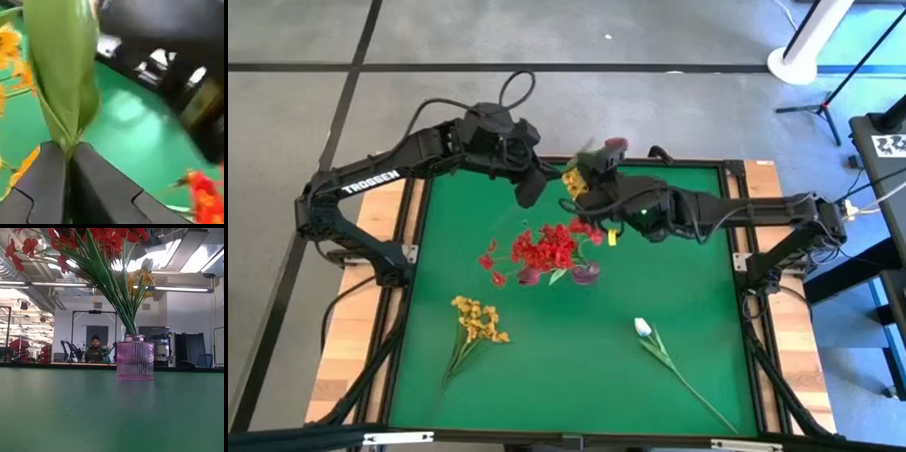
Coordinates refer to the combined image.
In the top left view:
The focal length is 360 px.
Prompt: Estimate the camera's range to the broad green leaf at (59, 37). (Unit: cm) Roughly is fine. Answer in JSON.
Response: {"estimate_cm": 11}

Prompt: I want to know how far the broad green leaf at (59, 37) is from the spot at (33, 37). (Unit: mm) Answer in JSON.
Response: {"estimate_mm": 9}

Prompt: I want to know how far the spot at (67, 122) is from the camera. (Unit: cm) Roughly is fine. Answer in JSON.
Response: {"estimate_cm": 11}

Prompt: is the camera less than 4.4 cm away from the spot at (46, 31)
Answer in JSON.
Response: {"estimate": false}

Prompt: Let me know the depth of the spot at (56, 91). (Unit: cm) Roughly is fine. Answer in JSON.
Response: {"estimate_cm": 11}

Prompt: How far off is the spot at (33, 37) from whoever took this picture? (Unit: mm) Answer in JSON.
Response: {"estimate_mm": 107}

